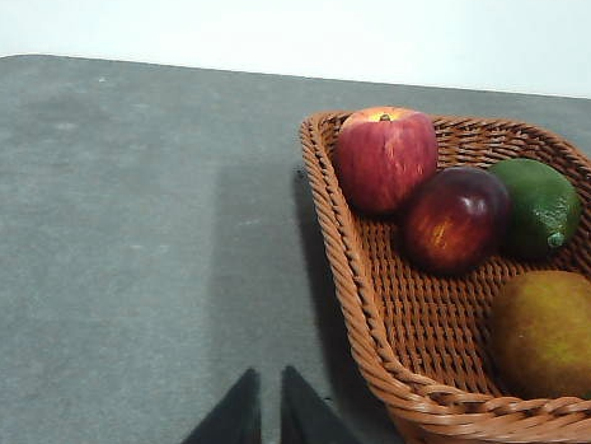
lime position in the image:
539,204
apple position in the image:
385,159
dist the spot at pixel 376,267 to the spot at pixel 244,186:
14.2 cm
